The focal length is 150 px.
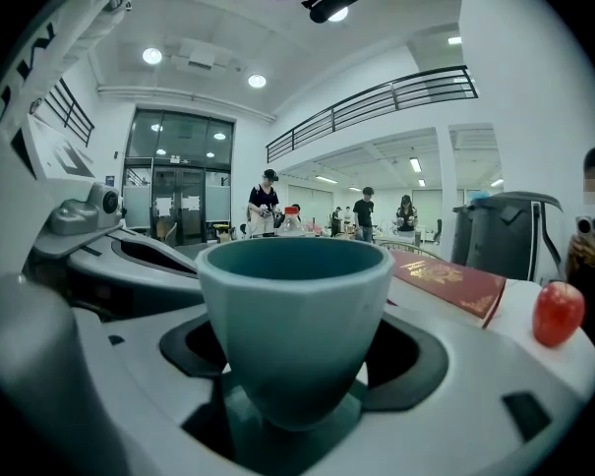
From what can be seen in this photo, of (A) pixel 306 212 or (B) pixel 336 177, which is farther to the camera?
(A) pixel 306 212

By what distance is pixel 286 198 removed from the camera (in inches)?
236.39

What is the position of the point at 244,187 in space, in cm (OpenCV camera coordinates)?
(-197.5, -187.9, 510.1)

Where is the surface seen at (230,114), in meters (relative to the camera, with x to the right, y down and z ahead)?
(-2.425, -4.473, 4.066)

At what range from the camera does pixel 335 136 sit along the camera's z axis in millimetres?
2921

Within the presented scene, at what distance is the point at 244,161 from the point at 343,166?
11.606 feet

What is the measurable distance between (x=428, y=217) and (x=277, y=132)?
6.791 meters

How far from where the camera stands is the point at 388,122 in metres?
2.007

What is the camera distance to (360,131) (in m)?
2.463

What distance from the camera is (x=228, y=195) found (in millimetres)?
5043

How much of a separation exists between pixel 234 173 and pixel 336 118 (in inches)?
148.57

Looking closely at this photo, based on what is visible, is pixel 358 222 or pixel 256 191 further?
pixel 358 222

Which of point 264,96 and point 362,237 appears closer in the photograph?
point 362,237

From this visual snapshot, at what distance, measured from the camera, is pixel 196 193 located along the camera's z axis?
4.223 metres

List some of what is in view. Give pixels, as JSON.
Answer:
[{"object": "cup", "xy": [298, 319]}]

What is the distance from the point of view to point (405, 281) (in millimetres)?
184

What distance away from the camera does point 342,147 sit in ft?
9.306

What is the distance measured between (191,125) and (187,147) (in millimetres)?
834
